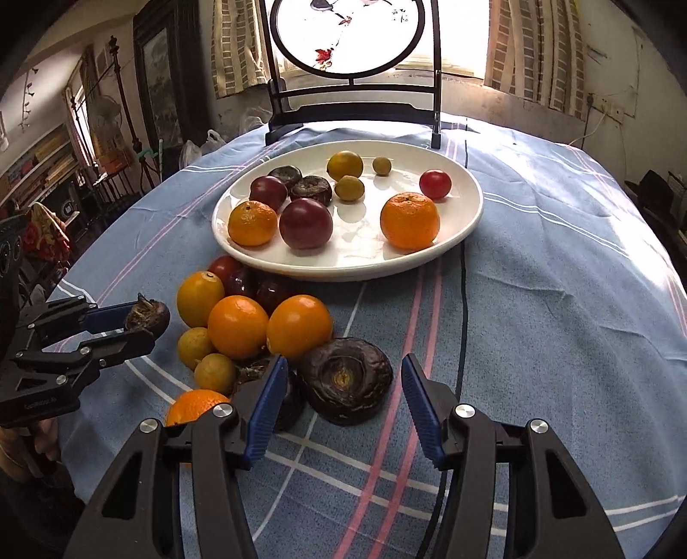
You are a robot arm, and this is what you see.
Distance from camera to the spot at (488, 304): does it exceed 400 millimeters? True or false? False.
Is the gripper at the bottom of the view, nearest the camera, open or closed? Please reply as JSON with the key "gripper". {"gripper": "open"}
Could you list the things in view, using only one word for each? Plate, fruit, mushrooms, tablecloth, chair, curtains, gripper
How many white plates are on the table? Just one
